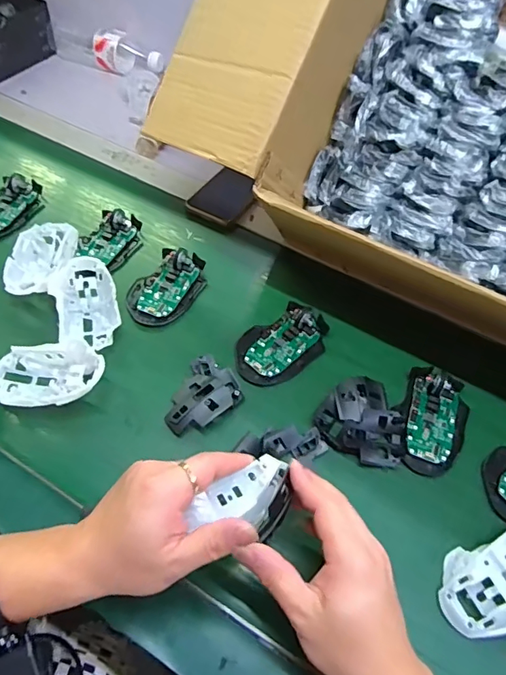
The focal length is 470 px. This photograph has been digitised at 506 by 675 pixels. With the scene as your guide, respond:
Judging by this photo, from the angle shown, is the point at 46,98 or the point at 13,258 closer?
the point at 13,258

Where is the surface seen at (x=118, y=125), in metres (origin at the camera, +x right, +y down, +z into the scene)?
(-0.219, -0.344, 0.761)

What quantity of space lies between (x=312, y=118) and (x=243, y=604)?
19.85 inches

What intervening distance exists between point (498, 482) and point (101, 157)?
26.59 inches

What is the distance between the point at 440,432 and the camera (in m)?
0.47

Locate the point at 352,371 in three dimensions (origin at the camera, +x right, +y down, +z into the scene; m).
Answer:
(0.109, 0.038, 0.518)

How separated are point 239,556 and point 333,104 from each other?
50.6 centimetres

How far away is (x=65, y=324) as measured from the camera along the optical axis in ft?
1.66

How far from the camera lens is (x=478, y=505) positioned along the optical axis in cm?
43.2

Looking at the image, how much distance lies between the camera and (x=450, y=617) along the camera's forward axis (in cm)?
37.6

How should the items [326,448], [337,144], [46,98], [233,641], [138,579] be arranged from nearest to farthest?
[138,579], [233,641], [326,448], [337,144], [46,98]

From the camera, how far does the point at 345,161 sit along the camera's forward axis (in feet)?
1.88

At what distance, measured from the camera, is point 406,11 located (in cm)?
54.2

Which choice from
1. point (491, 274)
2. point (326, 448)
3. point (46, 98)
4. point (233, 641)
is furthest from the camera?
point (46, 98)

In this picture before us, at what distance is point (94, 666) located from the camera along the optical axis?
48.6 centimetres

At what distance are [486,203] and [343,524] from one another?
0.41m

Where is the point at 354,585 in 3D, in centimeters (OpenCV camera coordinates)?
(6.6, 16.2, 30.6)

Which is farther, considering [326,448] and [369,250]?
[369,250]

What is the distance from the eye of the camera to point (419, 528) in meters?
0.42

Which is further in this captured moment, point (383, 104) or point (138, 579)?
point (383, 104)

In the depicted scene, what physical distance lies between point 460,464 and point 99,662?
1.390 ft

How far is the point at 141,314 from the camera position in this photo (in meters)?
0.53

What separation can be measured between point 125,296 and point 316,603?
37.9 cm
